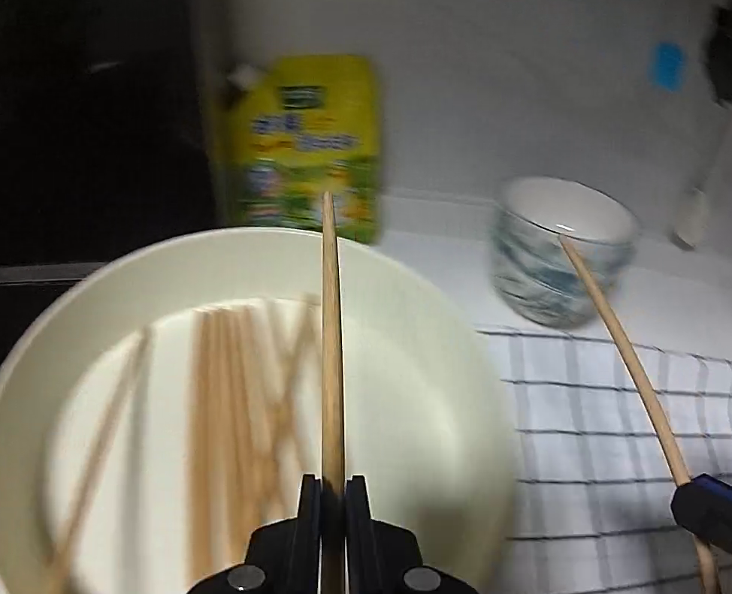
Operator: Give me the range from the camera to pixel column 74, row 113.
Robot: Roughly 28.1 cm.
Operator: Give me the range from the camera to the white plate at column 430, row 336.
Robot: Roughly 28.3 cm.
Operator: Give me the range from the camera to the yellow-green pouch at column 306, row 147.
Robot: Roughly 37.8 cm.
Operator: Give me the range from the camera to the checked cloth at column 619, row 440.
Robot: Roughly 29.8 cm.
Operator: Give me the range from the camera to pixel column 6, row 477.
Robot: Roughly 18.2 cm.
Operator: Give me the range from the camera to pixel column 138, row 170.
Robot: Roughly 32.1 cm.
